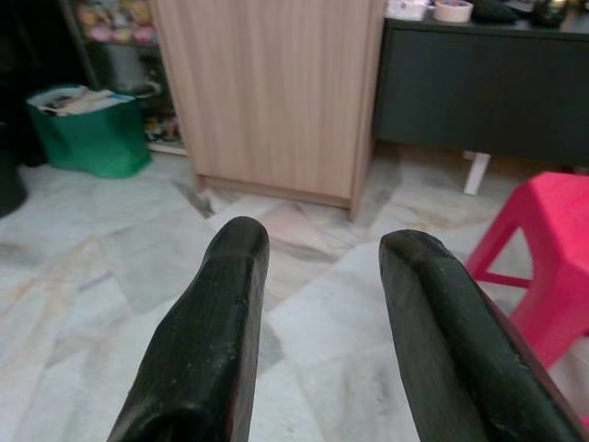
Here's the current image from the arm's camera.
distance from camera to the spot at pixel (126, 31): 131.6 centimeters
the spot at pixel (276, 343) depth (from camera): 90.0 centimeters
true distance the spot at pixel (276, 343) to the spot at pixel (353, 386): 20.1 centimeters
